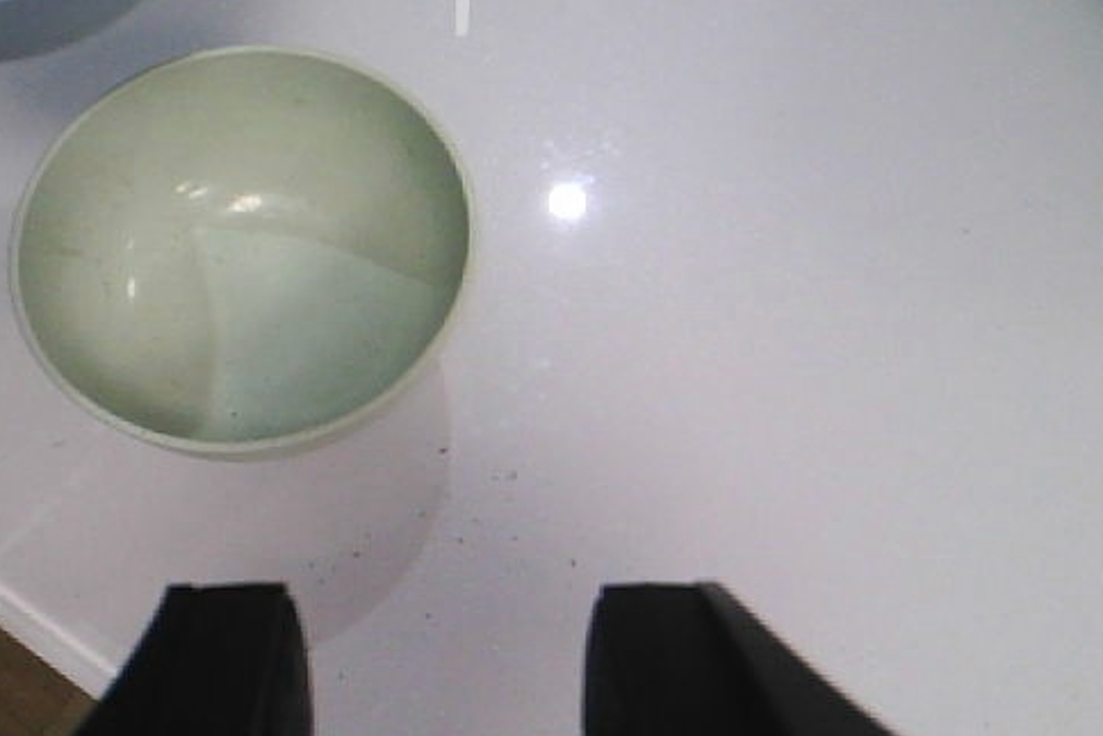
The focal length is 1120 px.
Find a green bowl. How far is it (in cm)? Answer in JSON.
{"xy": [240, 240], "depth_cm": 37.0}
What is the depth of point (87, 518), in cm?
34.9
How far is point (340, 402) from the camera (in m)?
0.349
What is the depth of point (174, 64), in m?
0.336
